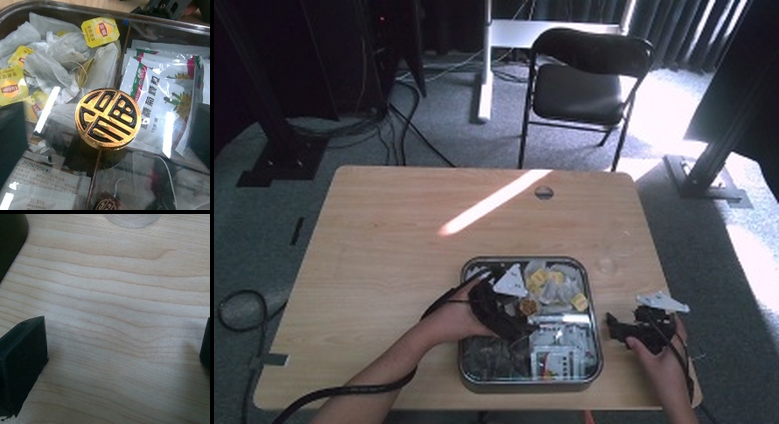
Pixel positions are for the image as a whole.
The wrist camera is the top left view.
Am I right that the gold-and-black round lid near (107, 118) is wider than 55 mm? no
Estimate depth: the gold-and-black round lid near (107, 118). around 3.7 in
